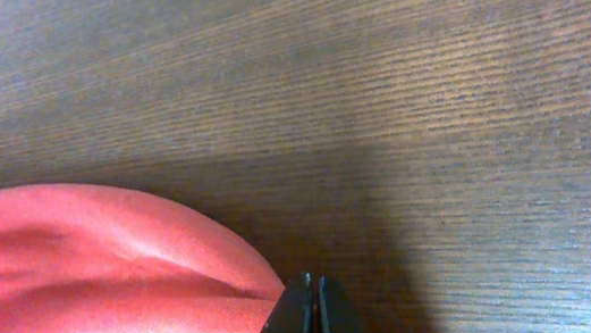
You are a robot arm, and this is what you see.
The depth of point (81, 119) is 20.7 centimeters.
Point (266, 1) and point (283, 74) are 3.3 centimeters apart.
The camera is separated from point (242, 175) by 17.0 centimeters.
